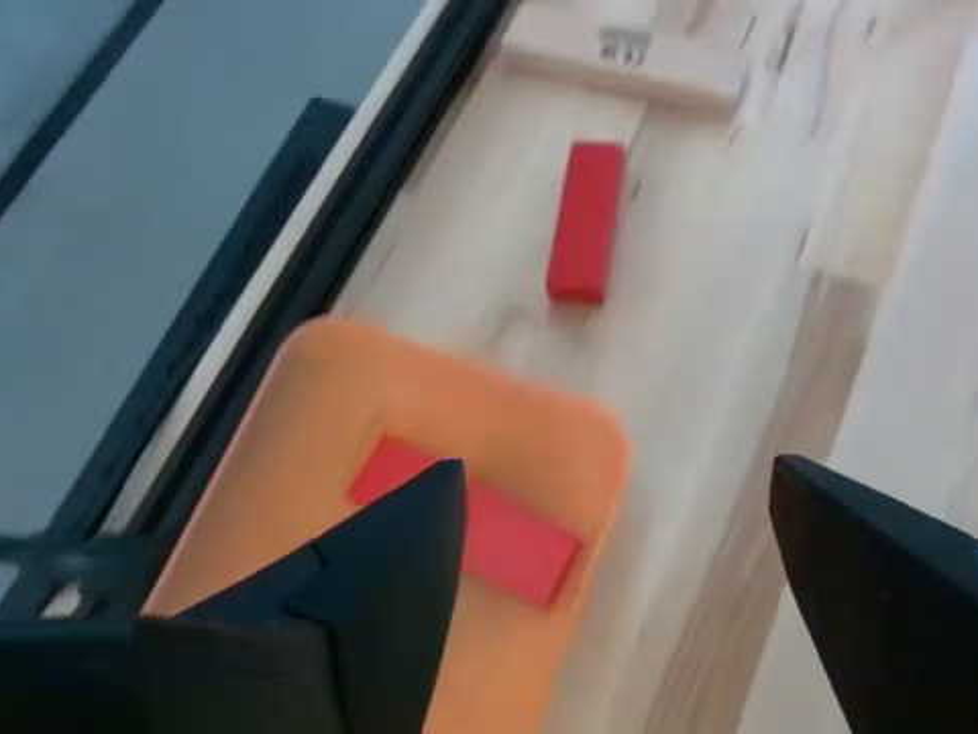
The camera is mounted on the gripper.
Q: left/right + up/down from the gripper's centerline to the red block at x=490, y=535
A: Correction is 3.6 cm to the left and 8.8 cm down.
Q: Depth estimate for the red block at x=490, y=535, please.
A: Approximately 25.1 cm.
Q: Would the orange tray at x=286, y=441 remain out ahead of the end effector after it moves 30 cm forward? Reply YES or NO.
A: NO
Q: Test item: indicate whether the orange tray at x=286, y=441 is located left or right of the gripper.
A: I'm going with left.
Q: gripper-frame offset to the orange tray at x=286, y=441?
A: In the end effector's own frame, reaching the orange tray at x=286, y=441 takes a move of 11.1 cm to the left, 5.1 cm down and 12.3 cm forward.
